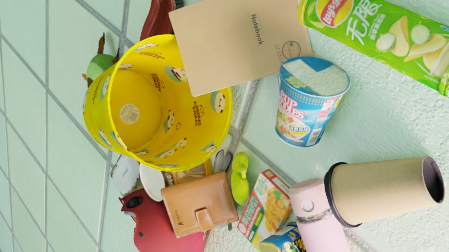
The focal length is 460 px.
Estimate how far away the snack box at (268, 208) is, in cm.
83.3
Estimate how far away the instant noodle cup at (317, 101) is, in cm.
66.3
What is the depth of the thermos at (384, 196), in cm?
60.9
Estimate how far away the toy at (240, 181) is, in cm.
84.6
